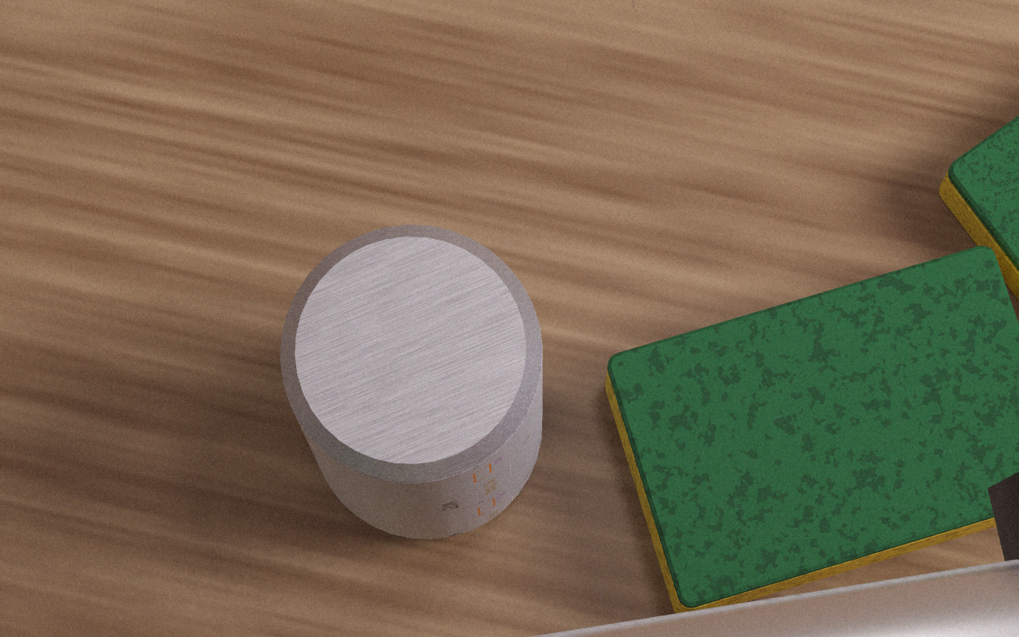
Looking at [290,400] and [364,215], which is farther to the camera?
[364,215]

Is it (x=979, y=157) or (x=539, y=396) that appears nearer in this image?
(x=539, y=396)

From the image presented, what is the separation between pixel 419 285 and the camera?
0.792m

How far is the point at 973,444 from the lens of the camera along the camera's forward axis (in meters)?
0.869

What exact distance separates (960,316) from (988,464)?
0.042 m

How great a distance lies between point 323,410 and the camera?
78.7 cm

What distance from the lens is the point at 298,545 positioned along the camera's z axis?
0.903 meters

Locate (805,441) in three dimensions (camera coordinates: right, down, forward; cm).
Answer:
(8.2, 3.4, 87.0)

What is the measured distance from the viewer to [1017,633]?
44.4 cm

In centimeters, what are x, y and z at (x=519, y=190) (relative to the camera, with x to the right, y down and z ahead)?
(0.3, -3.7, 92.2)

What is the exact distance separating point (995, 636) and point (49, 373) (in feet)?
1.681

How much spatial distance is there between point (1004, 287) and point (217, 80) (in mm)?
238

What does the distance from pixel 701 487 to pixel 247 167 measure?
168mm

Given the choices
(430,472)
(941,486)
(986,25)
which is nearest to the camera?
(430,472)

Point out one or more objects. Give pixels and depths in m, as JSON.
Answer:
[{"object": "sponge", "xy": [823, 429], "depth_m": 0.870}]

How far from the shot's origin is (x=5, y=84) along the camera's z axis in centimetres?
93.0

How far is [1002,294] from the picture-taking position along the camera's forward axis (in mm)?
877

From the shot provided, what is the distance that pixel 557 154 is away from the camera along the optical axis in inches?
36.39
